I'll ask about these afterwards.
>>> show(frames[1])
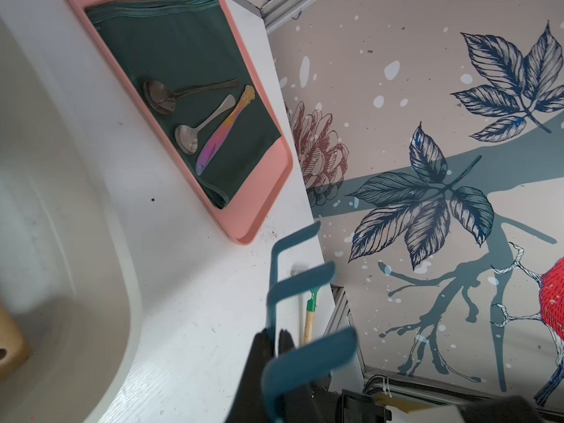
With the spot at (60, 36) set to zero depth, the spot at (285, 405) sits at -5.7 inches.
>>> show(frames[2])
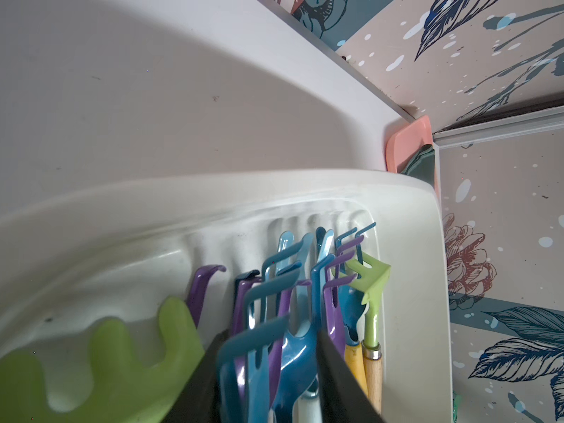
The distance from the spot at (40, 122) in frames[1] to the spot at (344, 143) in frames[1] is 22.6 inches.
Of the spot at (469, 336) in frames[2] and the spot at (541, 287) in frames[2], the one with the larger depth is the spot at (469, 336) in frames[2].
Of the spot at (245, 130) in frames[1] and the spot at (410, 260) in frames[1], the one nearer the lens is the spot at (245, 130) in frames[1].
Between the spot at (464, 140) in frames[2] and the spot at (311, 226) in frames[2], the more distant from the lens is the spot at (464, 140) in frames[2].
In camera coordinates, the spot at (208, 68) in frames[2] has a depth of 5.7 inches.
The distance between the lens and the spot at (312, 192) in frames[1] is 27.4 inches.
